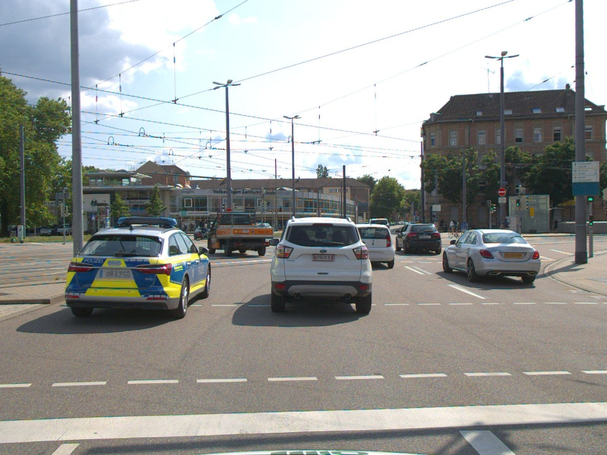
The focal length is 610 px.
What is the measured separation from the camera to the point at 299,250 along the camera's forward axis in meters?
10.2

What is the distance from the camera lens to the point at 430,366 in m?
6.91

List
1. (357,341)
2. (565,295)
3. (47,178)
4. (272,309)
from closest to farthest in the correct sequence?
(357,341), (272,309), (565,295), (47,178)

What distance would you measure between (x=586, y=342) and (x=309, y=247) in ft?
14.0

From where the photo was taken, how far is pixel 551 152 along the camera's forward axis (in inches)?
3107

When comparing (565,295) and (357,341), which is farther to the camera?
(565,295)

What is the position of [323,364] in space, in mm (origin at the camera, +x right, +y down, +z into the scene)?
(232, 1486, 6993)

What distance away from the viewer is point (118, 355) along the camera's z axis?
7062 millimetres

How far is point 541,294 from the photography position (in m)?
14.6

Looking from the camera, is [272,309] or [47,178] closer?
[272,309]

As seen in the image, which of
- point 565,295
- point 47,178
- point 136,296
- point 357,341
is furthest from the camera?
point 47,178

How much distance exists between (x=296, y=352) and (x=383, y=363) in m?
1.13

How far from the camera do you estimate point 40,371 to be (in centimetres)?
638

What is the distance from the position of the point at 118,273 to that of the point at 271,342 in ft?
8.66

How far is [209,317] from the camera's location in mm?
10237

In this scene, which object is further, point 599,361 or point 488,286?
point 488,286

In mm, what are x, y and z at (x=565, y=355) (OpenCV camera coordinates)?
(3182, 1479, 7552)

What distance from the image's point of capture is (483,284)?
54.1 feet

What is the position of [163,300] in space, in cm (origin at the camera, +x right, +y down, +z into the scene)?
(-209, 104, 909)

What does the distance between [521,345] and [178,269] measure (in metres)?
5.07

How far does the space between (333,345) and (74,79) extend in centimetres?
1030

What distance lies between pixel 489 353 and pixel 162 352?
3967 mm

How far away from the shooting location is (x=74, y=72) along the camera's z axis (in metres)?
14.8
